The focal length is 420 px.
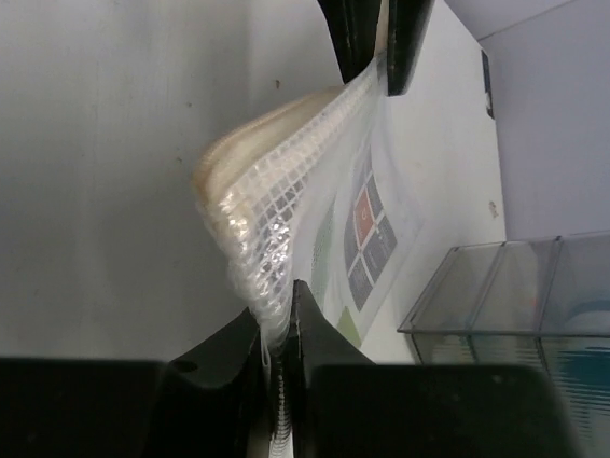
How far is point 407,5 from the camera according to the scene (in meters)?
0.122

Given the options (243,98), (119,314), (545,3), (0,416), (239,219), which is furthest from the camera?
(545,3)

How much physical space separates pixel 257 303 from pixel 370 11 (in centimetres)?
10.2

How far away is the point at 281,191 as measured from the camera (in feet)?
0.370

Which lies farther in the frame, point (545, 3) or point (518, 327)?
point (545, 3)

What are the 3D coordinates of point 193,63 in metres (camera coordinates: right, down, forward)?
(-0.063, -0.093, 0.239)

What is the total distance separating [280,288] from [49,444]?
82 millimetres

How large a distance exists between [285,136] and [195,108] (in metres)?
0.136

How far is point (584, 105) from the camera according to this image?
0.602 meters

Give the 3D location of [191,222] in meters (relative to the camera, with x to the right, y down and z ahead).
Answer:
(-0.060, -0.003, 0.224)

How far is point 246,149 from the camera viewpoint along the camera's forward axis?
4.22 inches

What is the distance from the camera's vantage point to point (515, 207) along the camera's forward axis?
2.133 feet

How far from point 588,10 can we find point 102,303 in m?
0.741

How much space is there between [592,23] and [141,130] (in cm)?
67.6

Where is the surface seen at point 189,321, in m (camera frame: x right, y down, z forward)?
(-0.059, 0.047, 0.214)

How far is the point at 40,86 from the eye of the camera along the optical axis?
17.8 centimetres

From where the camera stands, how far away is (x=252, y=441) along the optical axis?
0.213 feet

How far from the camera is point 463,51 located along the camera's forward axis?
0.610 meters

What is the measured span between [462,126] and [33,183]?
51.9 cm

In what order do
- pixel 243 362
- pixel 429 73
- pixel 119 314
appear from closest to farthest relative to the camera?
pixel 243 362
pixel 119 314
pixel 429 73

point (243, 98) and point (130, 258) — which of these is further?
point (243, 98)

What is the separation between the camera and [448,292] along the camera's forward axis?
397mm

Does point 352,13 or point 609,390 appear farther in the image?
point 609,390
